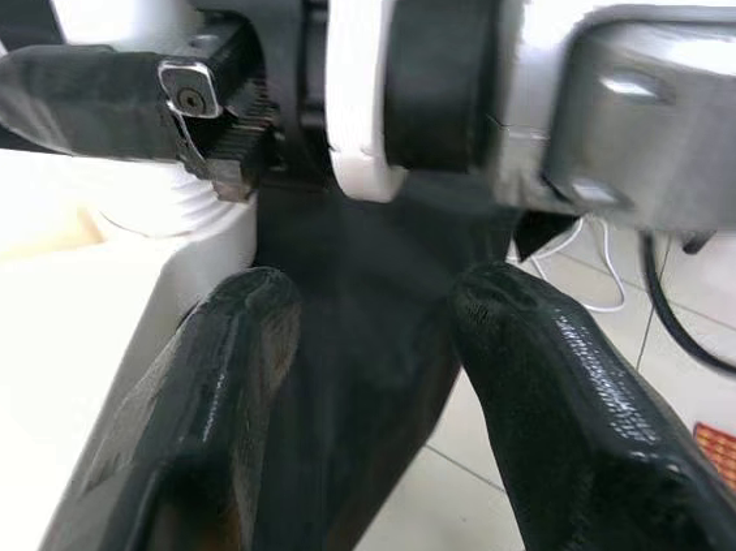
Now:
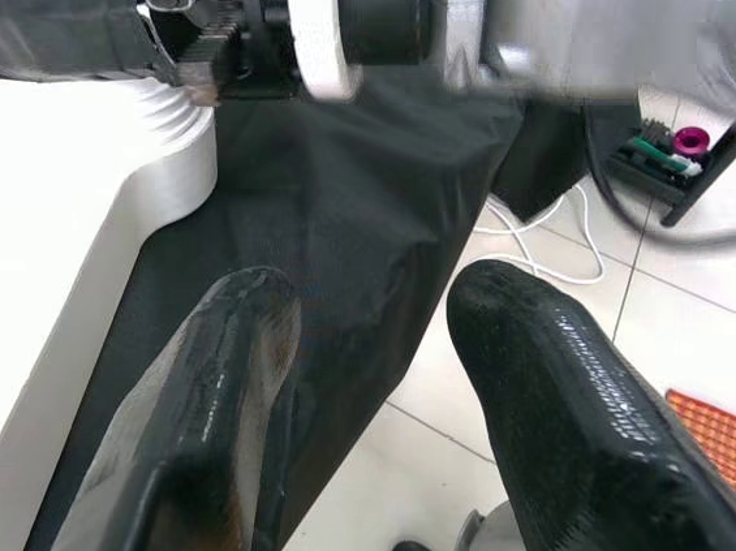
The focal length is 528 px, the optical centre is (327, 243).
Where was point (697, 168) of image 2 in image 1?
hidden
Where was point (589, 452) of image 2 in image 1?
on the gripper
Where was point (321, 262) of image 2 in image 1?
[352, 321]
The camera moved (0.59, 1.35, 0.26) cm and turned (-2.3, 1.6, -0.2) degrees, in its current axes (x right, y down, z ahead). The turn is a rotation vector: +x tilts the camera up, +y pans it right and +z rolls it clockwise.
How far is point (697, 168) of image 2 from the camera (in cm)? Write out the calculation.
Same point in image 1: hidden, so can't triangulate
Estimated depth ≈ 108.6 cm
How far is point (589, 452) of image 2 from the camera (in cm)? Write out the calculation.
Same point in image 1: it moves with the camera, so can't triangulate
Estimated depth ≈ 5.8 cm
